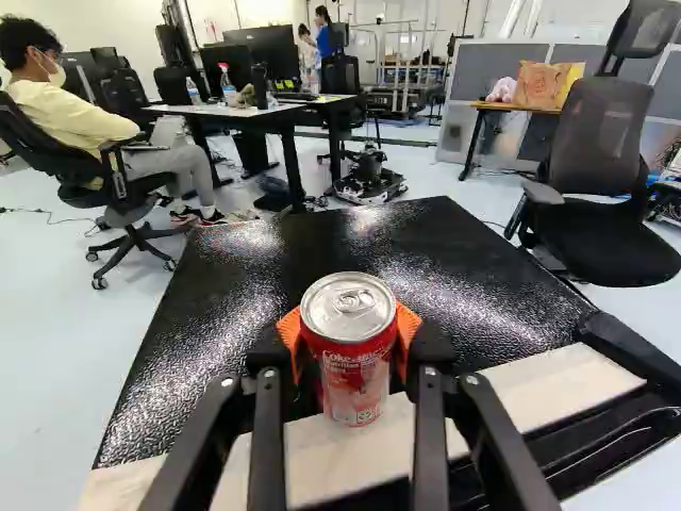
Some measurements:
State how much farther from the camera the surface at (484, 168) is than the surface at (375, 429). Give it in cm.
289.7
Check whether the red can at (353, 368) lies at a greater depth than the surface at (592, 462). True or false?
false
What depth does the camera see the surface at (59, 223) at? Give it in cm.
216.4
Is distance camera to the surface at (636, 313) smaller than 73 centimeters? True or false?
false
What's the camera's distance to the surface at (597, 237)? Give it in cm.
100.7
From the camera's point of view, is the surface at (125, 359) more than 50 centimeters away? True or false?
true
